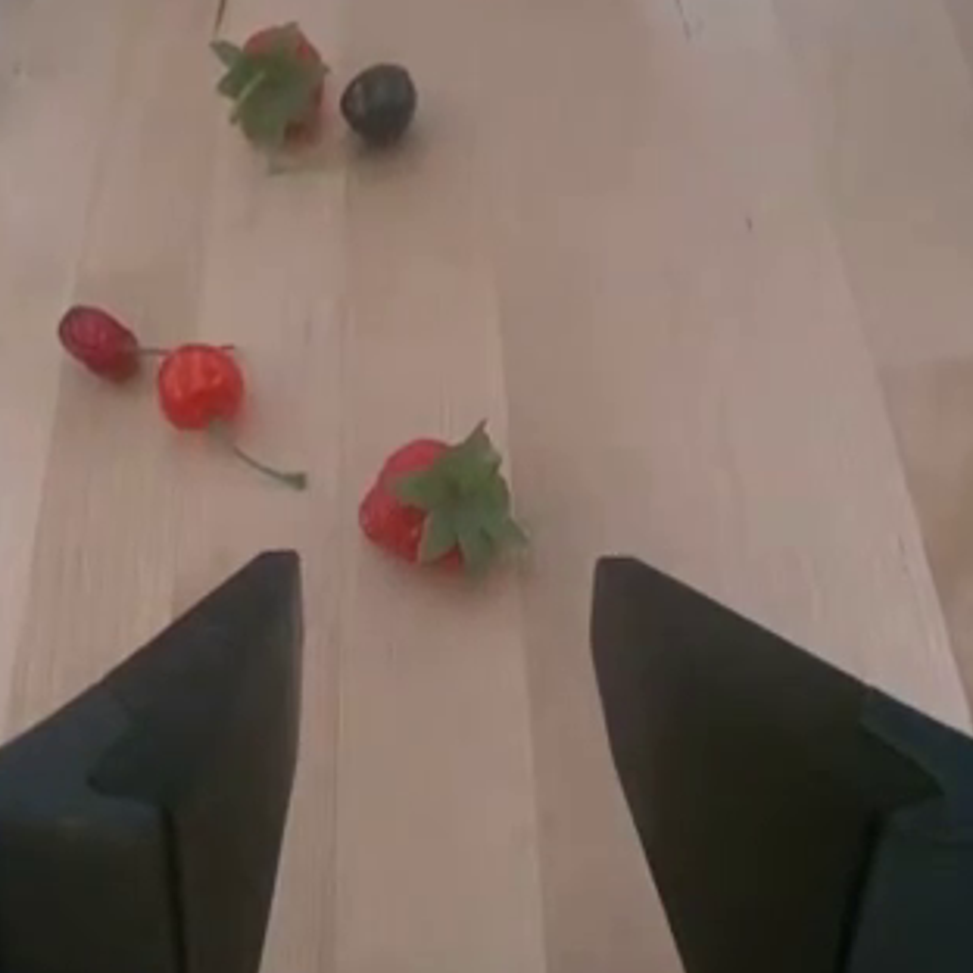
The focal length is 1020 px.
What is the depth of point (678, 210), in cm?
29.1
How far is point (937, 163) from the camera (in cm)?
27.6
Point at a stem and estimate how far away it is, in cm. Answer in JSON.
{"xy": [291, 478], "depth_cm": 28.4}
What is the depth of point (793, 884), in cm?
6.8
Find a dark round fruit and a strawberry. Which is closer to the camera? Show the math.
Dark round fruit: pixel (375, 104), depth ≈ 31.9 cm
Strawberry: pixel (438, 522), depth ≈ 24.0 cm
Compare the depths: 24.0 < 31.9
Answer: strawberry
